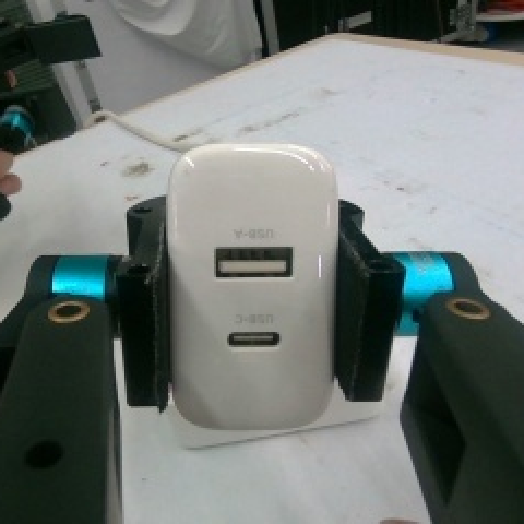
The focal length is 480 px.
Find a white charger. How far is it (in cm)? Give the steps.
Location: (252, 193)
Opposite edges: (252, 145), (252, 429)
Size in the image = 429 − 145 = 284 px
Real size ≈ 5.6 cm
Distance = focal length × real size ÷ size in the image = 480 × 5.6 ÷ 284 = 9.5 cm
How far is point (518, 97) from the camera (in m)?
0.370
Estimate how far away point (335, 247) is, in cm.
9.3
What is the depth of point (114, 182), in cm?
43.2
